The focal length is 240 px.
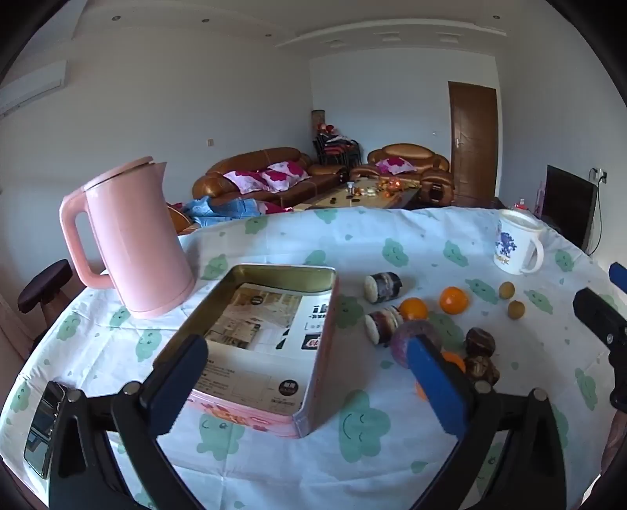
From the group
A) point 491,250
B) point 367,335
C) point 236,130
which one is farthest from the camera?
point 236,130

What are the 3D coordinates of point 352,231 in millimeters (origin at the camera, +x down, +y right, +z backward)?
(-67, 83, -429)

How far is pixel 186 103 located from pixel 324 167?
7.360 feet

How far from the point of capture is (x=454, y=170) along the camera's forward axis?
3353 mm

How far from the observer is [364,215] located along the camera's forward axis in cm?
43.5

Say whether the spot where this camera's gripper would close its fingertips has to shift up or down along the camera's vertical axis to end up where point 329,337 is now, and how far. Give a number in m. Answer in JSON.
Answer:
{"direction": "down", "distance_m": 0.035}

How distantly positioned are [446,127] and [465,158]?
0.63 m

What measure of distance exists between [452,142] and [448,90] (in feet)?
3.23

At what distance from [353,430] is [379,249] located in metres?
0.32

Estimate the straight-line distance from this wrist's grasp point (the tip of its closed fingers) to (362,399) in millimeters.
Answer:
116

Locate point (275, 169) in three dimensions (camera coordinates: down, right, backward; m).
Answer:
(-1.258, -0.399, -2.845)

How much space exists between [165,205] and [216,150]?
279.7cm

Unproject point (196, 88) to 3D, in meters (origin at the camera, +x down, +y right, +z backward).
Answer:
(-2.166, -1.319, -2.043)

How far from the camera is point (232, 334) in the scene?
0.28 meters

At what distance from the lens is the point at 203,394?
15.7cm

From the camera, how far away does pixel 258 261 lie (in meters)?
0.42

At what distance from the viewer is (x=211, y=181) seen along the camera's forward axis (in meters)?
2.35

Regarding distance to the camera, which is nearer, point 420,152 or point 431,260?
point 431,260

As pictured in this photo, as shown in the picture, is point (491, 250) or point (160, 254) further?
point (491, 250)

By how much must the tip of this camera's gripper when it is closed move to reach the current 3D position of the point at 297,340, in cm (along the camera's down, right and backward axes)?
(4.7, -1.0, -13.2)

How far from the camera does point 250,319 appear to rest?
0.30 m

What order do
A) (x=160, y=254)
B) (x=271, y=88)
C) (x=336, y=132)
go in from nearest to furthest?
(x=160, y=254) → (x=271, y=88) → (x=336, y=132)

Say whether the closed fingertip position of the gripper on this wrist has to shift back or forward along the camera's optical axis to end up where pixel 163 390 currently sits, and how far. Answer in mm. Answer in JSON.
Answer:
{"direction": "back", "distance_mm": 67}

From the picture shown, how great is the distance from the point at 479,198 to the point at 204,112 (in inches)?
177.58

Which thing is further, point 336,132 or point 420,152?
point 336,132

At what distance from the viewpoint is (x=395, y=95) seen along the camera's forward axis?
3178mm

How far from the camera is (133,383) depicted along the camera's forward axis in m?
0.06
